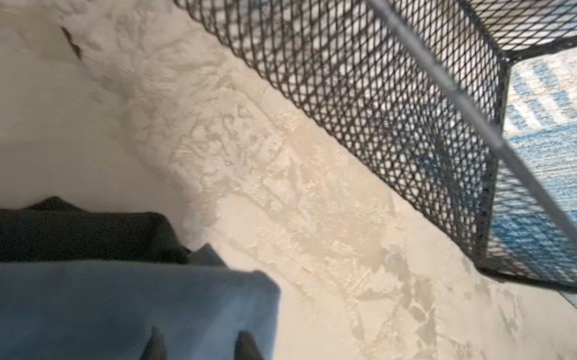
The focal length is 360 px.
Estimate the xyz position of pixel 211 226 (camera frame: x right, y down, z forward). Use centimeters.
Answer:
(-4.1, 2.2, 18.3)

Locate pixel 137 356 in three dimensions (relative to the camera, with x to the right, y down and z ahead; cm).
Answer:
(-5.1, 5.6, 11.8)

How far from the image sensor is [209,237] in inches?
7.16

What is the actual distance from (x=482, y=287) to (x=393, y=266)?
0.138 meters

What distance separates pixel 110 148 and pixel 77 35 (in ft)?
0.167

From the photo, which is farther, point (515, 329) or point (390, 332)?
point (515, 329)

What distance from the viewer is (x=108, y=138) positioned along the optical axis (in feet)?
0.485

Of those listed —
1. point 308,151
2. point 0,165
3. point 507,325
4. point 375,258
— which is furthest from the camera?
point 507,325

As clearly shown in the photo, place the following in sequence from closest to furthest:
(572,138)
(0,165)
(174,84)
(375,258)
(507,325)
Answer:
(0,165), (174,84), (375,258), (572,138), (507,325)

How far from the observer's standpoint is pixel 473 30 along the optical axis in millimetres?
216

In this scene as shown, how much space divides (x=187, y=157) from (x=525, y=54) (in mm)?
195

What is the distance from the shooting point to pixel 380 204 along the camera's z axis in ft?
0.957

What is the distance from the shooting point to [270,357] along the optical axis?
0.141 metres

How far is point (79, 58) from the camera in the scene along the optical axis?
14.1 centimetres

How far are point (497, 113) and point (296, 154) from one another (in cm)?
10.9

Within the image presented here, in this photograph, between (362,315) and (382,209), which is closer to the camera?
(362,315)

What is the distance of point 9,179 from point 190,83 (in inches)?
3.81

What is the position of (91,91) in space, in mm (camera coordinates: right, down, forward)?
(-88, -37, 144)

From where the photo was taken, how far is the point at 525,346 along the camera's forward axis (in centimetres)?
43.3

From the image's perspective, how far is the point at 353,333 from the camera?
253 millimetres

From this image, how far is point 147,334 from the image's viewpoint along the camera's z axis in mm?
121

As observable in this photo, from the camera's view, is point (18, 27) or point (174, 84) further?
point (174, 84)

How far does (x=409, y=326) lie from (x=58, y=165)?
0.262 meters
